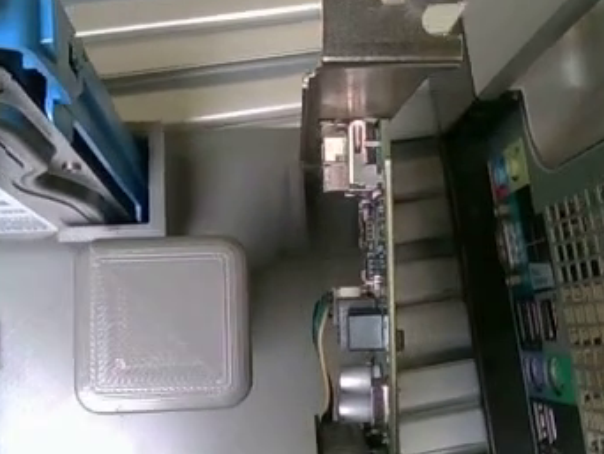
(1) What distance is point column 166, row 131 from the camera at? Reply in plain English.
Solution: That's 26.1 cm.
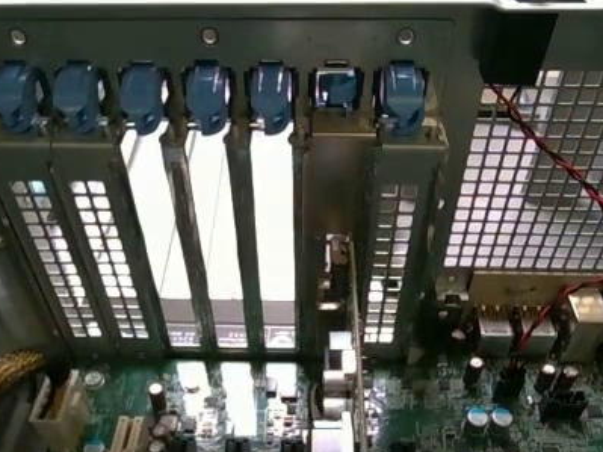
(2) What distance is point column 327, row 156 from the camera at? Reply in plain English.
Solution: That's 18.6 cm.
